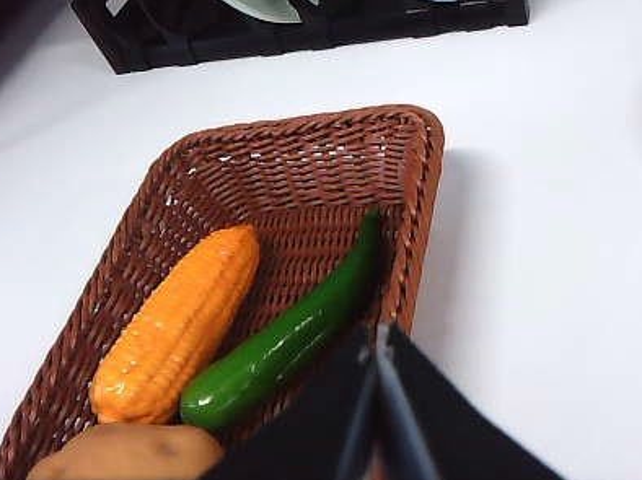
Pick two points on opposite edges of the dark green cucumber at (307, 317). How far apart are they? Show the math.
Real span ≈ 13.5 cm
Edges: (196, 424), (380, 247)
Span in pixels = sqrt((380 - 196)^2 + (424 - 247)^2) = 255 px
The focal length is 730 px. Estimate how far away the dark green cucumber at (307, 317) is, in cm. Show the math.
Distance = focal length * real span / span in pixels = 730 * 13.5 / 255 = 38.6 cm
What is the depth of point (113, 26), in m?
0.691
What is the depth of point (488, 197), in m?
0.462
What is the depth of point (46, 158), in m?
0.655
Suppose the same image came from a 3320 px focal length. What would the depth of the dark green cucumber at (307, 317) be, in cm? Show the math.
Distance = focal length * real span / span in pixels = 3320 * 13.5 / 255 = 175.8 cm
